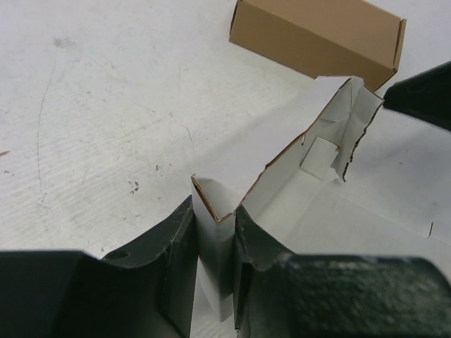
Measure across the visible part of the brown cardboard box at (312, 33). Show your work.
Physical span ≈ 18.5 cm
Opposite edges: (233, 17), (401, 52)
Span in pixels = √((401 − 233)² + (52 − 17)²) = 172 px
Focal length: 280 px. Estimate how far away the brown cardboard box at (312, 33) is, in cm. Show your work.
Distance from the camera = focal length × physical span / span in pixels = 280 × 18.5 / 172 = 30.1 cm
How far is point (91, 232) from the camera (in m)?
0.218
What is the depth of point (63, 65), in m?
0.270
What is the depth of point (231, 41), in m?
0.323
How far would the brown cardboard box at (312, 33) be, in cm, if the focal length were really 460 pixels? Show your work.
Distance from the camera = focal length × physical span / span in pixels = 460 × 18.5 / 172 = 49.5 cm
